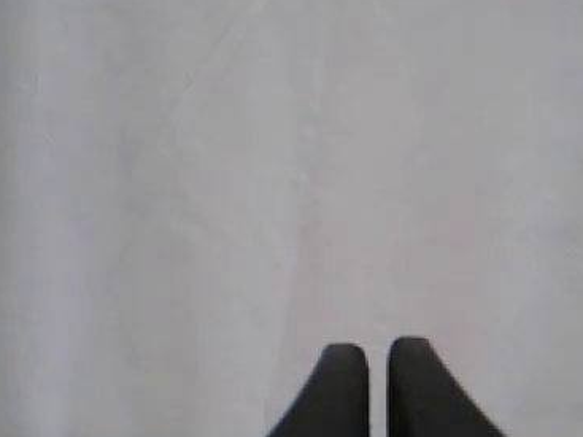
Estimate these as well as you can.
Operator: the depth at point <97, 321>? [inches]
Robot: 35.5 in, roughly.
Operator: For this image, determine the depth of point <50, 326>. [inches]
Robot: Looks like 35.8 in.
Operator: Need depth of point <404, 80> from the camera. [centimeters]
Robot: Approximately 81.0 cm.
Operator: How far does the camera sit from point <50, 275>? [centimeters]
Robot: Close to 89.8 cm.
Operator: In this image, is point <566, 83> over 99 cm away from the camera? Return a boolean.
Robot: False
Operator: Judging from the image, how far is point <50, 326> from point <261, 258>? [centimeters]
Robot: Straight line: 25.4 cm.
